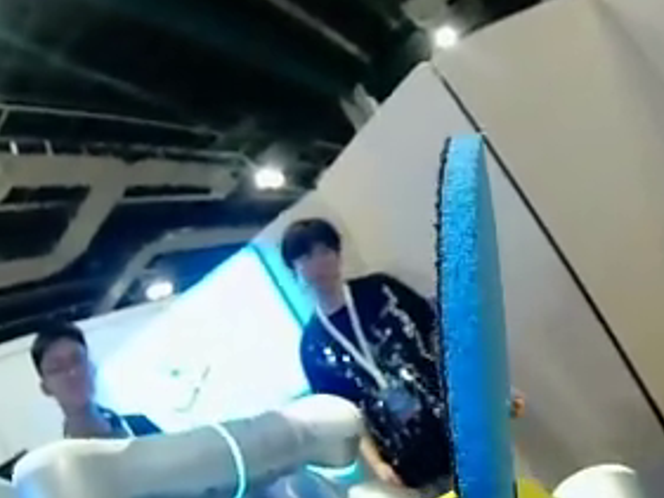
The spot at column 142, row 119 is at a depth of 4077 mm.
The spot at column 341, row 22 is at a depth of 4344 mm.
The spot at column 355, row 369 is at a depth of 1697 mm.
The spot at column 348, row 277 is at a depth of 2094 mm.
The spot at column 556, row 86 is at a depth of 1446 mm.
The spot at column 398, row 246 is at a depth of 1888 mm.
